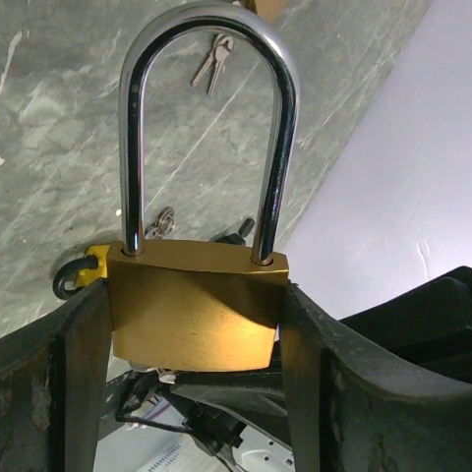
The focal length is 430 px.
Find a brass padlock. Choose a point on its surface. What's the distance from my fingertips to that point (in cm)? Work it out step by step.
Where the fingertips would meet: pixel (199, 288), depth ≈ 14.9 cm
Brass padlock: pixel (196, 290), depth ≈ 13.0 cm
Forward = object depth - fingertip depth = 13.0 - 14.9 = -1.9 cm
Right of the fingertips ≈ 0.0 cm
Down from the fingertips ≈ -0.2 cm
Total distance = sqrt(forward^2 + right^2 + down^2) = sqrt((-1.9)^2 + 0.0^2 + (-0.2)^2) = 1.9 cm
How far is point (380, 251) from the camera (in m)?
0.74
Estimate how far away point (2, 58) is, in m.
0.18
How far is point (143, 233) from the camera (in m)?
0.13
